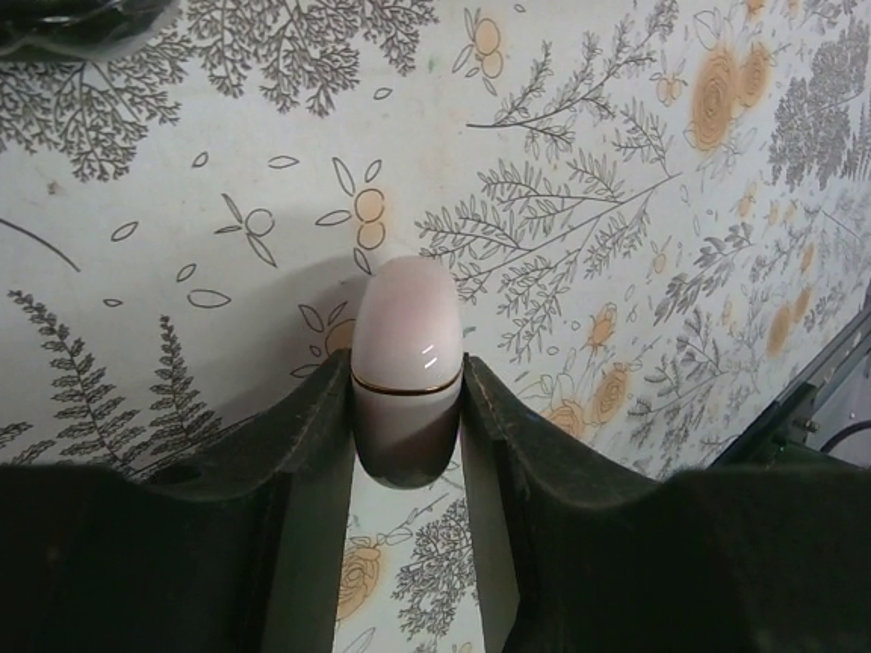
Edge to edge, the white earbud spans 0.9 in.
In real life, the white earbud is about 2.0 in long.
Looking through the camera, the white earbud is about 4.6 in away.
